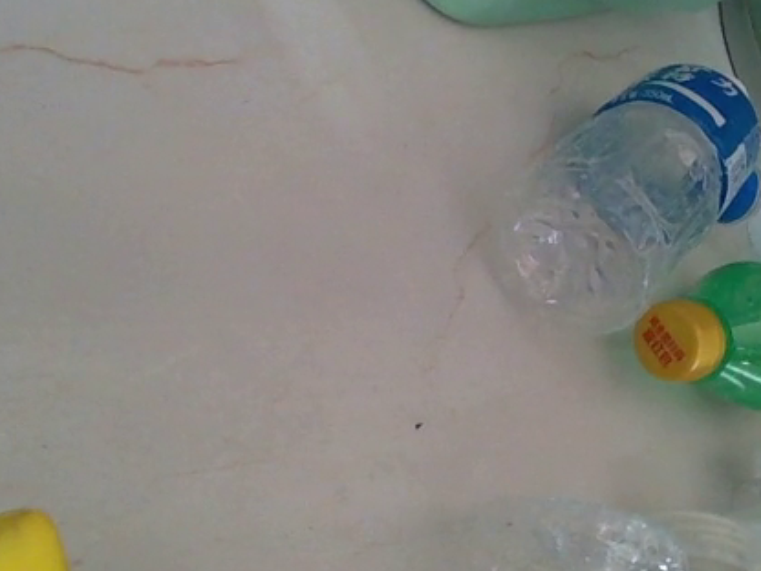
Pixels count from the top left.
1. Does the yellow cap @ 677,337 need moving right or left to be centred horizontally in the frame?
left
2. Would a 1.9 cm gap between the fingers be wide enough for the yellow cap @ 677,337? (Y/N)
N
